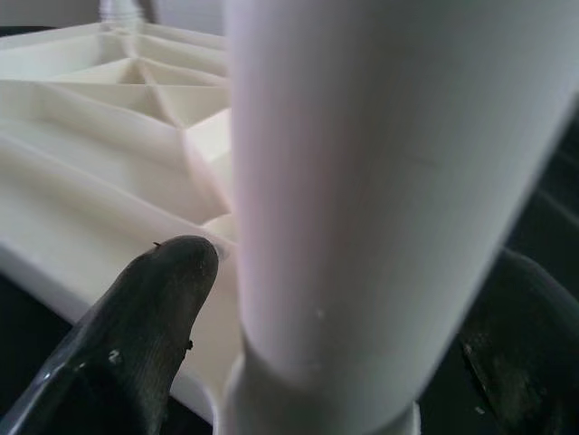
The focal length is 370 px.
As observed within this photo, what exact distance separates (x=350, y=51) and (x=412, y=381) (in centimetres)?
6.6

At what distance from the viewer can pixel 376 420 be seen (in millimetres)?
69

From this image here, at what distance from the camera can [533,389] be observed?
0.06m

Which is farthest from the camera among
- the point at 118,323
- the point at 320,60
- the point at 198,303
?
the point at 198,303

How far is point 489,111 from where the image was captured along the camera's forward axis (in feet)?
0.13

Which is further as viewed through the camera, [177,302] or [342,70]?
[177,302]

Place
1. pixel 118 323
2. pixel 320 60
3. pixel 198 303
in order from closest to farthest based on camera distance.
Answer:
pixel 320 60 → pixel 118 323 → pixel 198 303

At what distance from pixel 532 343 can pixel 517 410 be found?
0.040 feet

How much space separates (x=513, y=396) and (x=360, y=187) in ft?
0.17

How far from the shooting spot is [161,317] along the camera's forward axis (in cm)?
6.8

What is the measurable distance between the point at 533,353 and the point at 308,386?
41mm

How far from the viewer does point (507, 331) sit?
0.228 ft

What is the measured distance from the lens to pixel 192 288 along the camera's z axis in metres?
0.08

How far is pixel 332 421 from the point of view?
0.218 feet

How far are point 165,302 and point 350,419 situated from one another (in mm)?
41

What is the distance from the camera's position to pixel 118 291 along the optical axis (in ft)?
0.22

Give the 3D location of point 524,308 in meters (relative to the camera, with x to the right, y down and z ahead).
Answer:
(0.044, 0.018, 0.067)

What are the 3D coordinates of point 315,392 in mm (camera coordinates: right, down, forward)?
(4, 31, 62)

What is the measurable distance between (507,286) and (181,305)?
0.07 m

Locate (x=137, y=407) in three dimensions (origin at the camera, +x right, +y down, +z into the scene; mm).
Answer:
(-25, 32, 60)

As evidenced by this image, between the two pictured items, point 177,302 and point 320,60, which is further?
point 177,302

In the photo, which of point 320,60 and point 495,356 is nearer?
point 320,60

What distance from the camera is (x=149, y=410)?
0.06 metres
